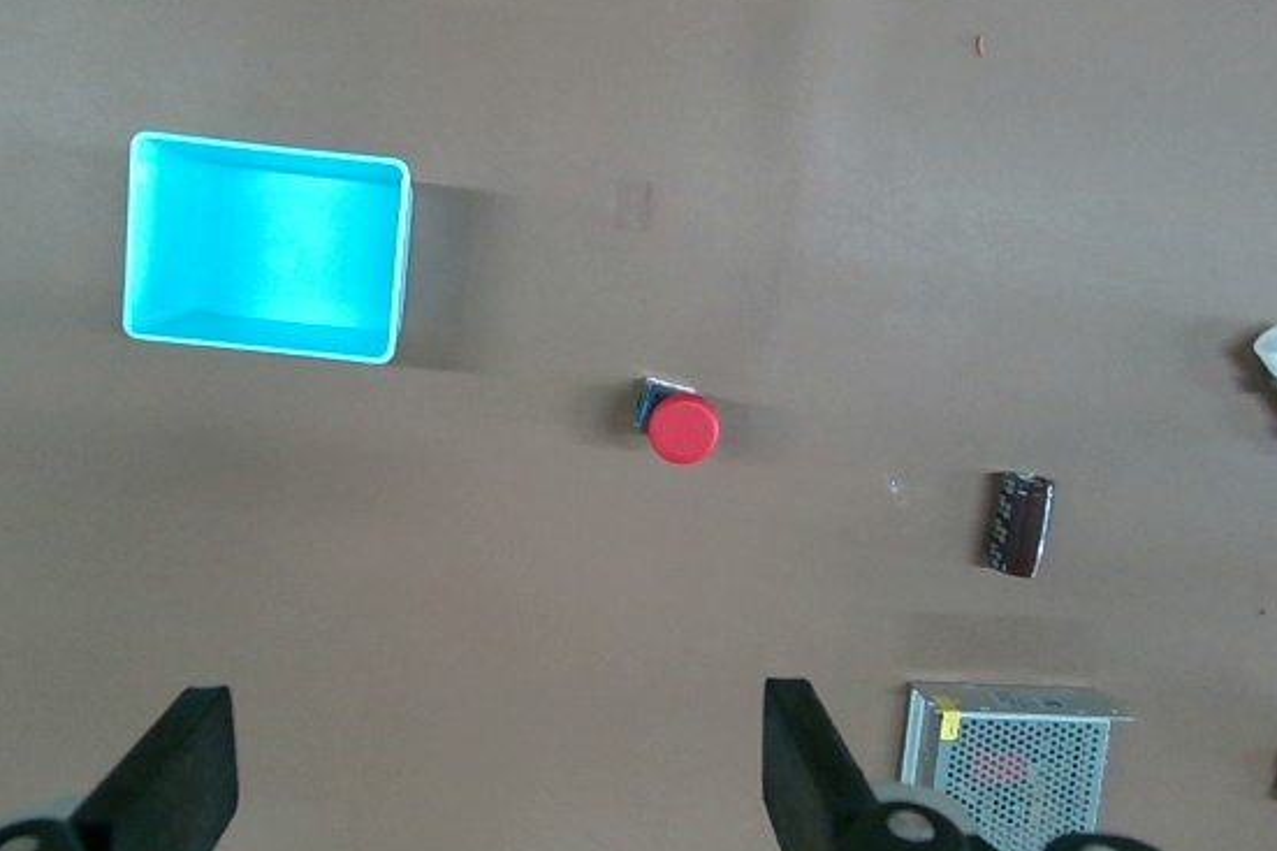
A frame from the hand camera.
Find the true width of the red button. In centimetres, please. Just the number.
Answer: 3.9
